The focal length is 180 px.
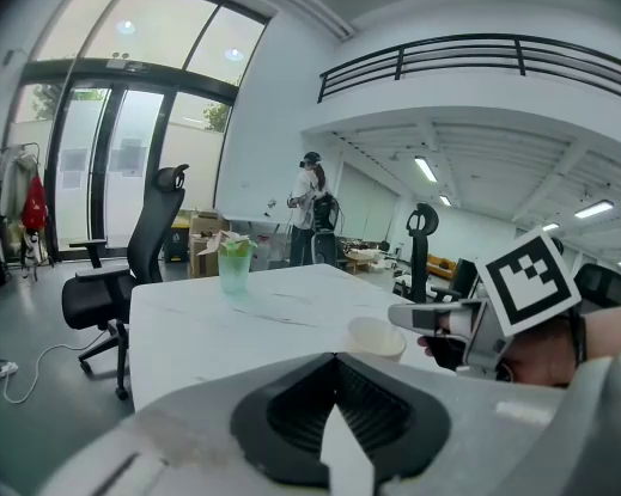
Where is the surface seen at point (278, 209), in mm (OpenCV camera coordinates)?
(-562, -665, 3110)

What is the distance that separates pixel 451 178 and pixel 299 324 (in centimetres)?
437.9

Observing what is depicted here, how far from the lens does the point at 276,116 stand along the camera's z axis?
2.594 m

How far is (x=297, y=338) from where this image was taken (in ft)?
1.022

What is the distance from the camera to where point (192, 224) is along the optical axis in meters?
2.094

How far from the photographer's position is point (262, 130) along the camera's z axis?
256.4 cm

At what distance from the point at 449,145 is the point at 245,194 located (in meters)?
3.270

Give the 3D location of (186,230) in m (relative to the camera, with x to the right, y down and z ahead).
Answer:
(-1.699, -0.262, 2.249)

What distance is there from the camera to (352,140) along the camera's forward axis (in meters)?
3.299

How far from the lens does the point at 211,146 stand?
242.8cm

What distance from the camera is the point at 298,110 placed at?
8.964ft

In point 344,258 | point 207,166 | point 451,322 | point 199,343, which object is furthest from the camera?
point 344,258

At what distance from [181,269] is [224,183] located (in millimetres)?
1357

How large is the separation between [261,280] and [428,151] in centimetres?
342.4

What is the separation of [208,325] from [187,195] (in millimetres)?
2859

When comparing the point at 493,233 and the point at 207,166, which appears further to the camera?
the point at 493,233

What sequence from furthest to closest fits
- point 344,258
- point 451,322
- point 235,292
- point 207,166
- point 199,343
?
point 344,258 > point 207,166 > point 235,292 > point 199,343 > point 451,322

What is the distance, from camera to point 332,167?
11.496 ft

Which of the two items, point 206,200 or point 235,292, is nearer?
point 235,292

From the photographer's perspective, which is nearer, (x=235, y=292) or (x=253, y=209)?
(x=235, y=292)

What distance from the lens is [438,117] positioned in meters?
1.656

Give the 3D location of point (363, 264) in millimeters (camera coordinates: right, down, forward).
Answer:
(1248, 395, 4144)

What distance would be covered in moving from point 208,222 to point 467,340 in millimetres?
2561
